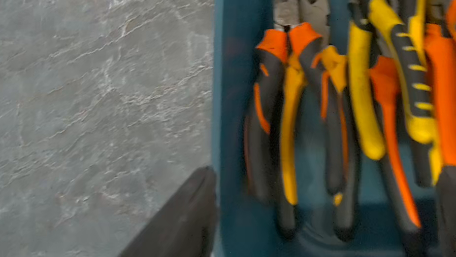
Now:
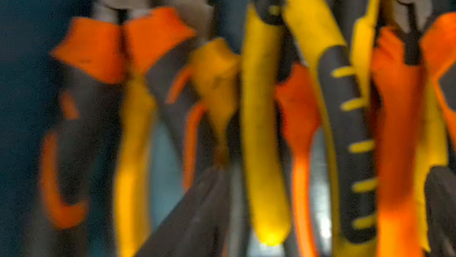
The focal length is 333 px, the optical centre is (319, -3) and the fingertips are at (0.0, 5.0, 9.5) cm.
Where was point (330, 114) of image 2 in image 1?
[398, 53]
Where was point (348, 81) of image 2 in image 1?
[406, 38]
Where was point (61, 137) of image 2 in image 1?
[261, 85]
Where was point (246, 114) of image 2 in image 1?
[353, 82]
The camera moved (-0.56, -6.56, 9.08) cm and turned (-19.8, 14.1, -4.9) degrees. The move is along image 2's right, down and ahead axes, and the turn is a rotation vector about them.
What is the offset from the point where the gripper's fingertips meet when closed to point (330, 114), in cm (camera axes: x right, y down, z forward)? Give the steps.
Same point in image 1: (398, 53)
Lens distortion: small
Without the rotation = (398, 53) rotated by (19.8, -14.1, 4.9) degrees = (314, -61)
Disparity in y = -61 - 114 = -175 px
Pixels from centre = -61 - (-3) = -58 px
Depth = (focal length * move down - pixels from centre * move ahead) / disparity = (333 * (-6.56) - (-58) * 9.08) / (-175) = (-2184.48 - (-526.64)) / (-175) = -1657.84 / (-175) = 9.5 cm
Right of the camera ~ 0.3 cm
Down from the camera ~ 3.1 cm
From the fingertips = (right, down, depth) - fingertips = (0.3, 3.1, 9.5) - (0.0, 5.0, 9.5) = (0.3, -1.9, 0.0) cm
Is that point where the fingertips would close? maybe
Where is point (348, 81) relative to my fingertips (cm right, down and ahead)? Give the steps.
Same point in image 1: (406, 38)
Lens distortion: small
Without the rotation = (406, 38) rotated by (19.8, -14.1, 4.9) degrees = (323, -75)
Disparity in y = -75 - 81 = -156 px
Pixels from centre = -75 - (-3) = -72 px
Depth = (focal length * move down - pixels from centre * move ahead) / disparity = (333 * (-6.56) - (-72) * 9.08) / (-156) = (-2184.48 - (-653.76)) / (-156) = -1530.72 / (-156) = 9.8 cm
Right of the camera ~ 0.9 cm
Down from the camera ~ 2.3 cm
From the fingertips = (right, down, depth) - fingertips = (0.9, 2.3, 9.8) - (0.0, 5.0, 9.5) = (0.9, -2.7, 0.3) cm
Is that point where the fingertips would close? no
